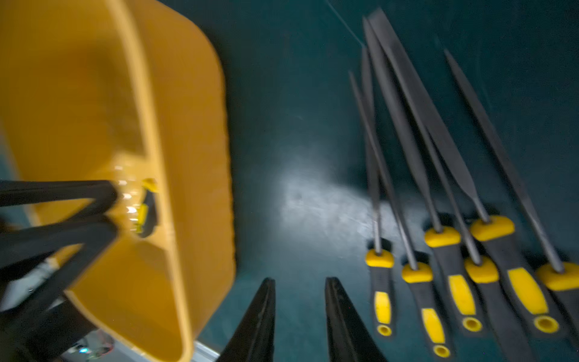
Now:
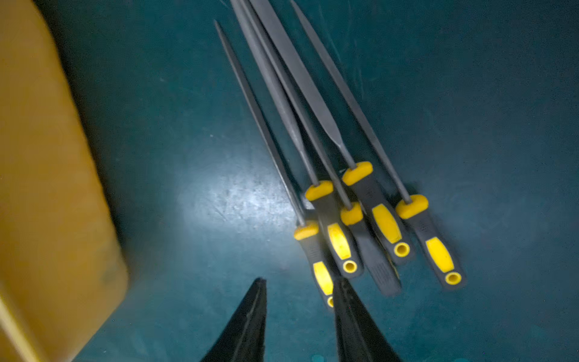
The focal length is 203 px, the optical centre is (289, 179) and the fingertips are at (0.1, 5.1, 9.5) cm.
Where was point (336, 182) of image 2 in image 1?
[465, 233]
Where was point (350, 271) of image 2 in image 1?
[472, 329]
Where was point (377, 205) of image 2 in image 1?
[515, 267]
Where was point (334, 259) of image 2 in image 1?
[446, 309]
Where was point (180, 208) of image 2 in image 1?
[288, 223]
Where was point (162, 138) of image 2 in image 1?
[288, 163]
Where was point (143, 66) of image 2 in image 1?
[285, 105]
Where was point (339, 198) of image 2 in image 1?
[466, 250]
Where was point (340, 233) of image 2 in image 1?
[463, 287]
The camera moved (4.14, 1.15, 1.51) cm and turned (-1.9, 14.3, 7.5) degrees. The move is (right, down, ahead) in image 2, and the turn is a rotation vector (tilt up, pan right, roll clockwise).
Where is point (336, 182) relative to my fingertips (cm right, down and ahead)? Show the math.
In image 1: (465, 233)
Lens distortion: small
Corrected for the turn = (465, 233) rotated by (1.9, -14.3, -7.5) degrees = (394, 201)
Parallax in x = 394 − 336 = 58 px
Pixels from centre = 394 − 289 = 105 px
Depth = (focal length × move right − pixels from centre × move ahead) / parallax = (203 × 4.14 − 105 × 1.51) / 58 = (840.42 − 158.55) / 58 = 681.87 / 58 = 11.8 cm
Right of the camera = (x − centre x) × depth / focal length = (336 − 289) × 11.8 / 203 = 2.7 cm
Down from the camera = (y − centre y) × depth / focal length = (182 − 179) × 11.8 / 203 = 0.2 cm
From the fingertips = (right, down, depth) − fingertips = (2.7, 0.2, 11.8) − (0.1, 5.1, 9.5) = (2.6, -4.9, 2.3) cm
Between the fingers? no
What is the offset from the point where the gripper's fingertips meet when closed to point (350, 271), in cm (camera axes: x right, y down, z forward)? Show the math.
In image 1: (472, 329)
Lens distortion: small
Corrected for the turn = (472, 329) rotated by (1.9, -14.3, -7.5) degrees = (407, 278)
Parallax in x = 407 − 350 = 57 px
Pixels from centre = 407 − 289 = 118 px
Depth = (focal length × move right − pixels from centre × move ahead) / parallax = (203 × 4.14 − 118 × 1.51) / 57 = (840.42 − 178.18) / 57 = 662.24 / 57 = 11.6 cm
Right of the camera ≈ 3.5 cm
Down from the camera ≈ 4.9 cm
From the fingertips = (right, down, depth) − fingertips = (3.5, 4.9, 11.6) − (0.1, 5.1, 9.5) = (3.4, -0.2, 2.1) cm
Between the fingers? no
